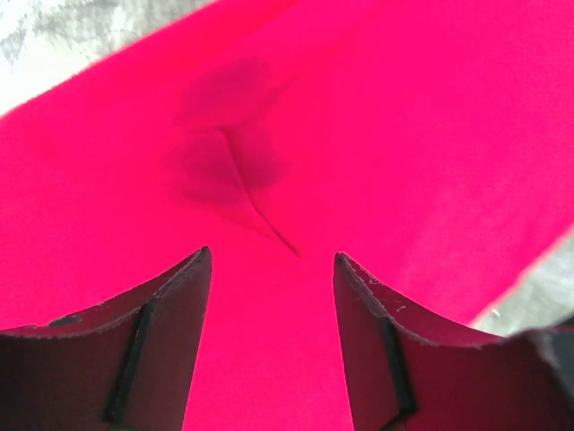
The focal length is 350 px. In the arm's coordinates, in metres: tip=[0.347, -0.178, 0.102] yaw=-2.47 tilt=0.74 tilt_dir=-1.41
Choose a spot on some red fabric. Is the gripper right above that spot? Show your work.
Red fabric: pixel (278, 134)
Spot straight below the gripper: (223, 214)
Gap right in the image ≈ 0.037 m
Gap up in the image ≈ 0.050 m
Image right, in the arm's axes = (cos(yaw), sin(yaw)) = (cos(-2.47), sin(-2.47)) = (-0.783, -0.622)
Image up, in the arm's axes = (-sin(yaw), cos(yaw)) = (0.622, -0.783)
Move = gap right * image right + gap up * image up = 0.037 * (-0.783, -0.622) + 0.050 * (0.622, -0.783) = (0.002, -0.062) m
Goal = tip + move = (0.347, -0.178) + (0.002, -0.062) = (0.349, -0.240) m
Distance to move = sqrt(0.002^2 + (-0.062)^2) = 0.062 m
Lined up (within 0.02 m)? 0.062 >= 0.02, so no
